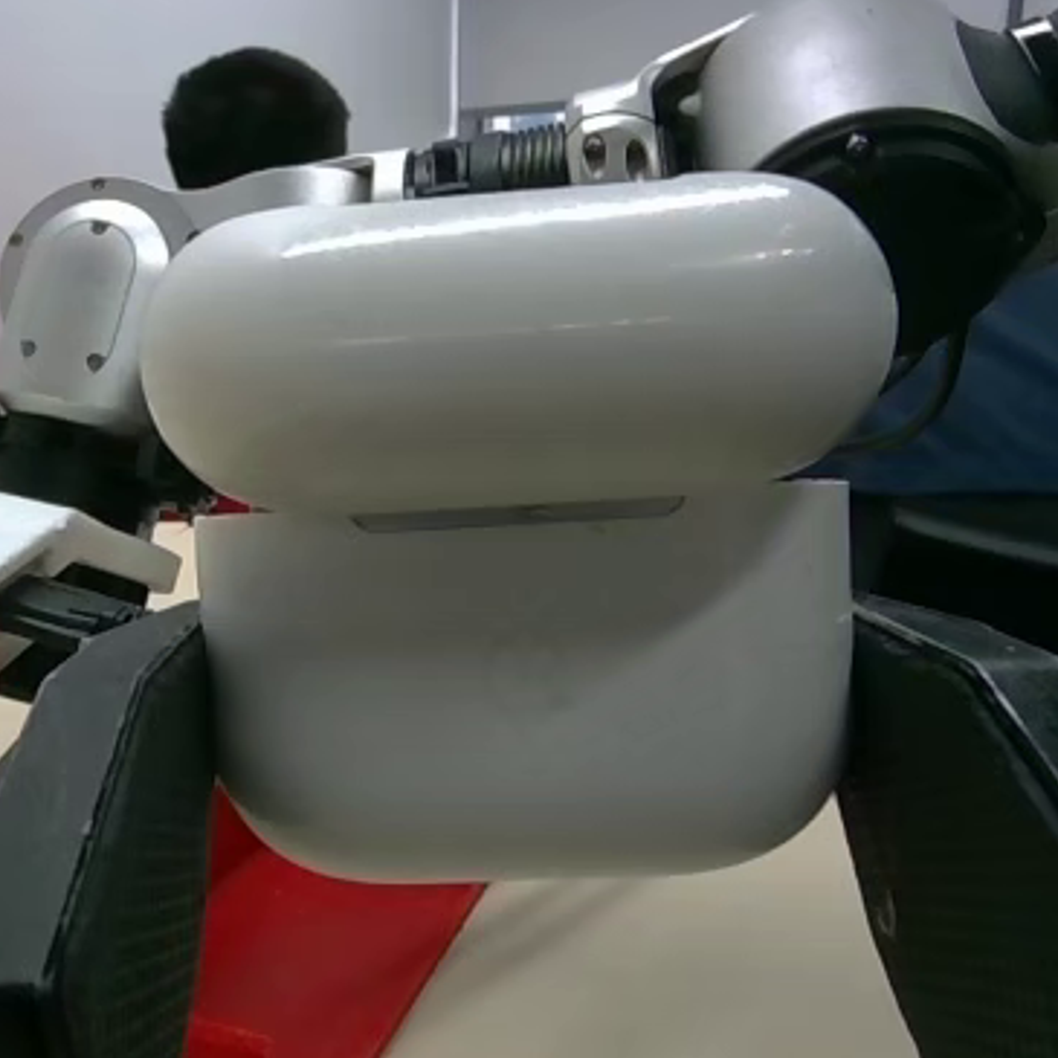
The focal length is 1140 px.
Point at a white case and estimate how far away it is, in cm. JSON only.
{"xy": [520, 546], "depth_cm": 8.6}
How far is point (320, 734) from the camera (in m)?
0.089
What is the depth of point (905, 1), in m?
0.253
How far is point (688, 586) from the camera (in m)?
0.085
